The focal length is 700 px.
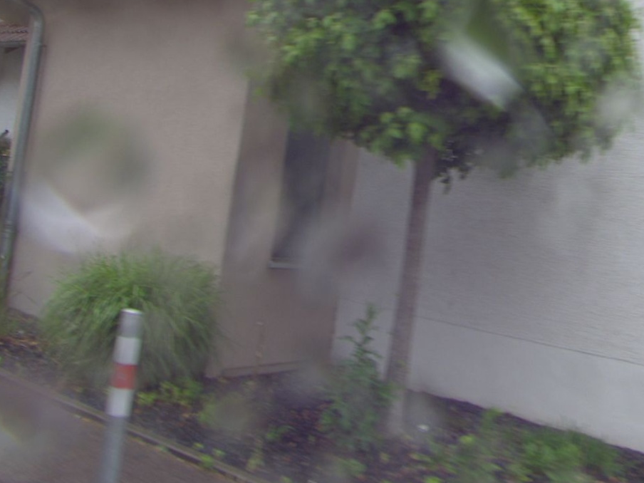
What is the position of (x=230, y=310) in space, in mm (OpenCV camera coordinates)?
(-726, 541, 5984)

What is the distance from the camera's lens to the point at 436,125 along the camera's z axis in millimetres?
3913

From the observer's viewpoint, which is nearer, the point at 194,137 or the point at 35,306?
the point at 194,137

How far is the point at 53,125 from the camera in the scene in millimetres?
7687

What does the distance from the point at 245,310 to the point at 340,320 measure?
1.21 metres

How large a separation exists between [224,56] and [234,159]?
34.6 inches

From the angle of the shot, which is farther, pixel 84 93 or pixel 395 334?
pixel 84 93

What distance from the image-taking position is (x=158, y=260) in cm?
576

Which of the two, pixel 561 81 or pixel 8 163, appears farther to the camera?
pixel 8 163

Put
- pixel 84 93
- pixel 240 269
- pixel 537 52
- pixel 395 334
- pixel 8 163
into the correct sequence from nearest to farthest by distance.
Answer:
1. pixel 537 52
2. pixel 240 269
3. pixel 395 334
4. pixel 84 93
5. pixel 8 163

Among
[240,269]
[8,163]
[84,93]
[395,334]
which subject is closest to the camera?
[240,269]

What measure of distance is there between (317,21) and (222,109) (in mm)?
2093

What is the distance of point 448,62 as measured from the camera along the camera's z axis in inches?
151

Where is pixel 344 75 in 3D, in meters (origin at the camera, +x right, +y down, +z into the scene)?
(0.13, -0.87, 3.85)

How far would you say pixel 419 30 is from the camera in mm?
3693

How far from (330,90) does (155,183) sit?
309 cm

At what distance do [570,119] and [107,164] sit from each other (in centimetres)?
459

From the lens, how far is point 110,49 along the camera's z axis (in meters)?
7.13

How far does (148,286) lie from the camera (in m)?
5.33

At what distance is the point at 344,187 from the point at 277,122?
108 cm

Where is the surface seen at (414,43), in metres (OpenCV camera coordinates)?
(0.50, -1.02, 3.73)

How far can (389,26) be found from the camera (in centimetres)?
369

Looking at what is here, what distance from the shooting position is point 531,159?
4.09 metres
